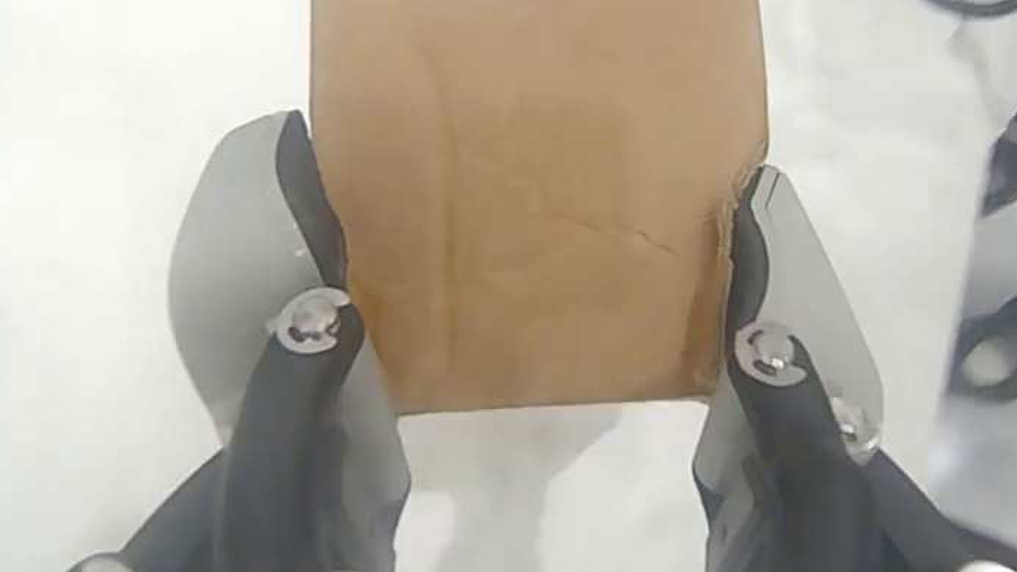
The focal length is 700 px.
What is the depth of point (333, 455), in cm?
7.8
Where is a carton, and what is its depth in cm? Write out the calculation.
Location: (539, 116)
Edges: (323, 185), (763, 160)
Span in pixels = √((763 − 323)² + (185 − 160)²) = 441 px
True span ≈ 7.7 cm
Depth = focal length × true span ÷ span in pixels = 700 × 7.7 ÷ 441 = 12.2 cm
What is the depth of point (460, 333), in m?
0.122
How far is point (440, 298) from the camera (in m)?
0.122
